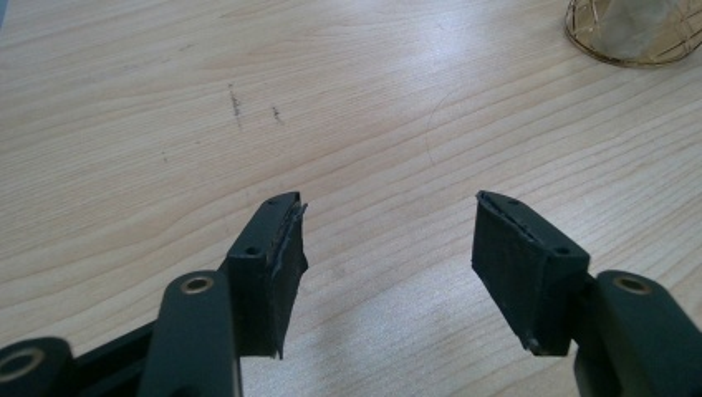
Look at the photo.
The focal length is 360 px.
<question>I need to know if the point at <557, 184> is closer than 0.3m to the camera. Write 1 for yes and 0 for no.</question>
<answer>1</answer>
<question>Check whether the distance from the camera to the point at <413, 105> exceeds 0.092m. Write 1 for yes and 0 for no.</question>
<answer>1</answer>
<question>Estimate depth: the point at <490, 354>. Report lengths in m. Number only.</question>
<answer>0.127</answer>
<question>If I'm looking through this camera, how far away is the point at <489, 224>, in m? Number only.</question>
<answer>0.093</answer>
